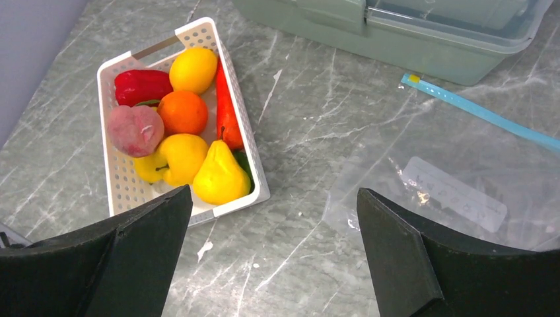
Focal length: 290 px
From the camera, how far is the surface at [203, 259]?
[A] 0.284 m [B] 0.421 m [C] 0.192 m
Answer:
B
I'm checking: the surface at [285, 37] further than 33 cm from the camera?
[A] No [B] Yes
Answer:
B
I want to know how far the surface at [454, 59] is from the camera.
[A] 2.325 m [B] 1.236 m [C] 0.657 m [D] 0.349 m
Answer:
D
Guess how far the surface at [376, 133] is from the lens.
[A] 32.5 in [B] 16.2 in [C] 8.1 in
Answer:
B
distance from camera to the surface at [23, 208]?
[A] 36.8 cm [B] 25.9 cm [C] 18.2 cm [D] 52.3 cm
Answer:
D
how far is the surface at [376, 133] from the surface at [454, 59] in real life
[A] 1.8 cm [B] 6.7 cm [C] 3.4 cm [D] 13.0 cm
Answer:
D
